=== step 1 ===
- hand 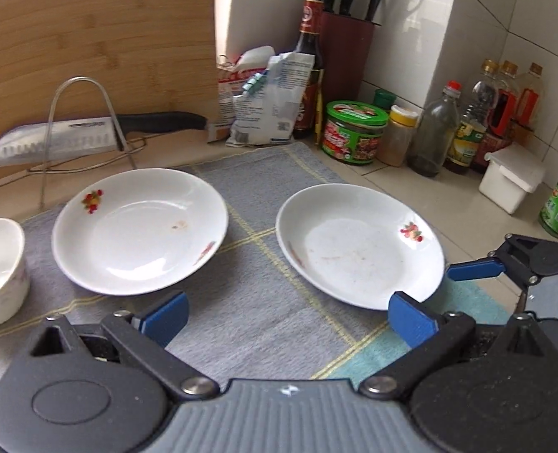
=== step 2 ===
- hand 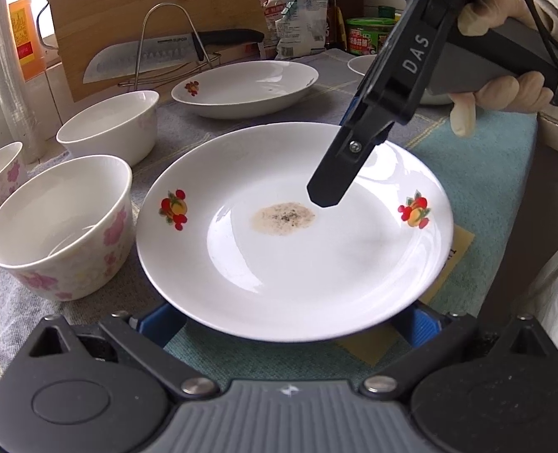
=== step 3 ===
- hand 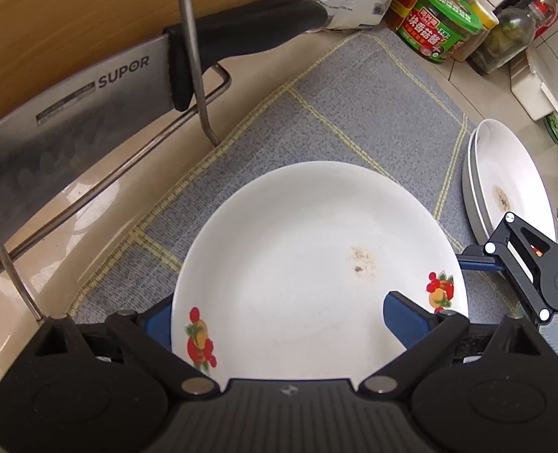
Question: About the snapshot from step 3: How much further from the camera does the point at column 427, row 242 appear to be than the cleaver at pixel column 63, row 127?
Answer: about 10.0 centimeters

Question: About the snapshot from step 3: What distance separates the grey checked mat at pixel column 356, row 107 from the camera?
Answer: about 23.9 centimeters

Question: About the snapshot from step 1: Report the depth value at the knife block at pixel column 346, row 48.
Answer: about 47.0 centimeters

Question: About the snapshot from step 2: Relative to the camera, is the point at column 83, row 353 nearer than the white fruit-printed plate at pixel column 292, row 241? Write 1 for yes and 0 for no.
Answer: 1

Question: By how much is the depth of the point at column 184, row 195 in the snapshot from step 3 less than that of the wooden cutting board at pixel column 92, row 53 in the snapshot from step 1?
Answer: 11.8 centimeters

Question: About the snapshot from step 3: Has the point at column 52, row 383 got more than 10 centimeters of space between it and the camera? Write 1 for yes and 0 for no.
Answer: 0

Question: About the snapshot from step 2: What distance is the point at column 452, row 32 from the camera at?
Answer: about 12.9 centimeters

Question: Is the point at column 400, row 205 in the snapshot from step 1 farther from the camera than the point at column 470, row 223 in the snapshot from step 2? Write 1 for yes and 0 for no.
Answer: 1

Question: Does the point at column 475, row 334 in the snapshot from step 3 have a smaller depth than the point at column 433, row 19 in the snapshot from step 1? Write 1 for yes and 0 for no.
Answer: 1

